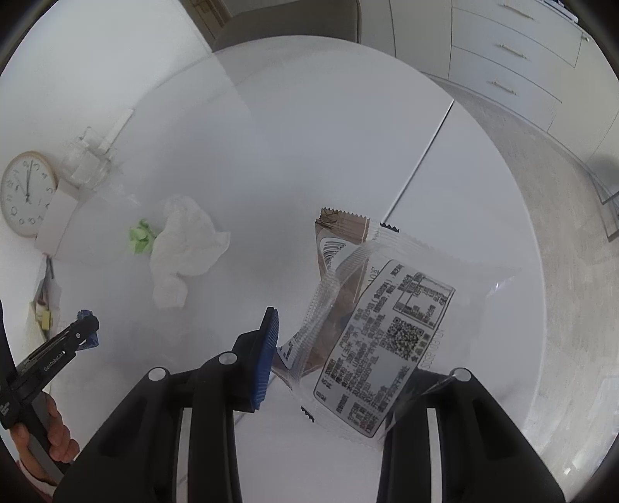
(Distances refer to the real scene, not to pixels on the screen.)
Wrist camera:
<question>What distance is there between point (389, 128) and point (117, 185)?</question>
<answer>Approximately 44.0 cm.</answer>
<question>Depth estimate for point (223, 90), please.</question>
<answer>Approximately 30.6 cm.</answer>
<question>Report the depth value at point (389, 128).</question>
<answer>Approximately 19.2 cm.</answer>
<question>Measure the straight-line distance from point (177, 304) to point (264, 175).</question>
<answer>Approximately 14.5 cm.</answer>
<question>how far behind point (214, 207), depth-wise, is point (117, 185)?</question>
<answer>Approximately 10.0 cm.</answer>
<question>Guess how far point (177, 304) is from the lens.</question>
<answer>Approximately 19.4 cm.</answer>
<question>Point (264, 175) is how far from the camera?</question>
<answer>Approximately 21.1 cm.</answer>
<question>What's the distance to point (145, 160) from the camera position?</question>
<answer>Approximately 30.6 cm.</answer>
